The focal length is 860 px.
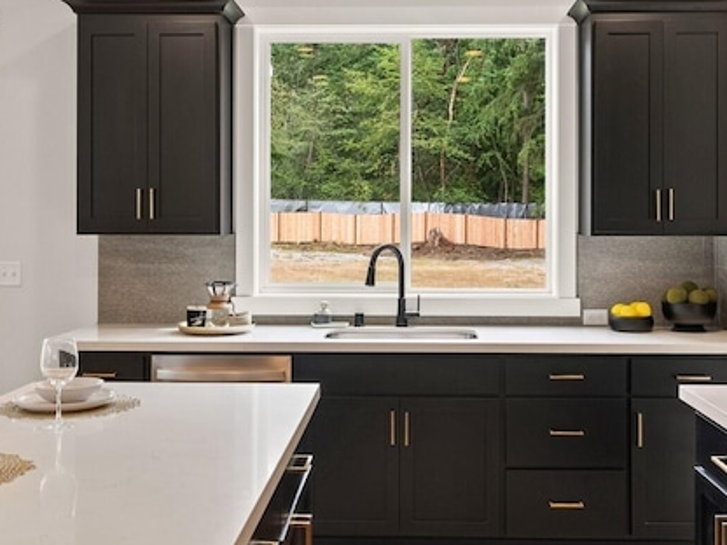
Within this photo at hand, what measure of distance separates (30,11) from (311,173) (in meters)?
1.57

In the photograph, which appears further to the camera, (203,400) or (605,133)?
(605,133)

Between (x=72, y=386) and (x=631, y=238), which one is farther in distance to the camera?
(x=631, y=238)

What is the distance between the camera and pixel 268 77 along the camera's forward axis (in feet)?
14.1

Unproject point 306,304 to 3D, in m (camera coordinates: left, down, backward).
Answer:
(0.27, 0.16, -4.20)

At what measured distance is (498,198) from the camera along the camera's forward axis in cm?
429

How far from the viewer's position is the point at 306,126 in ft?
14.1

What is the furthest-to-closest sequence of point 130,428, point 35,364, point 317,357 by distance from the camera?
1. point 35,364
2. point 317,357
3. point 130,428

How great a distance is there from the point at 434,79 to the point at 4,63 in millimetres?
2105

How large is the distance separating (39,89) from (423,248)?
2.04m

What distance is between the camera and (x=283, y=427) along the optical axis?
80.1 inches

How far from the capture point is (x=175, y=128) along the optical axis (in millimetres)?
3891

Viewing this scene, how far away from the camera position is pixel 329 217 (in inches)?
171

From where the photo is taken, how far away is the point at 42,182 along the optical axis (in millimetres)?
4232

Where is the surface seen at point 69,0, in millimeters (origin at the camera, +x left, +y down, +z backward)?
(1299, -1200, -3794)

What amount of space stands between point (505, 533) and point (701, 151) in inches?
73.5

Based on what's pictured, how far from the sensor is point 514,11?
4.11 m

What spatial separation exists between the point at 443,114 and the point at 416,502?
6.16ft

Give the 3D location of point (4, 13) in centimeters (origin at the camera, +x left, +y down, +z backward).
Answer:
(175, -126, -420)

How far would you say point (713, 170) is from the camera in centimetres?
378

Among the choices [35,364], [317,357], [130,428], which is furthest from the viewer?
[35,364]

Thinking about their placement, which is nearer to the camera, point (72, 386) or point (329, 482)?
point (72, 386)

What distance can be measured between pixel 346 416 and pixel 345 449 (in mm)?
138
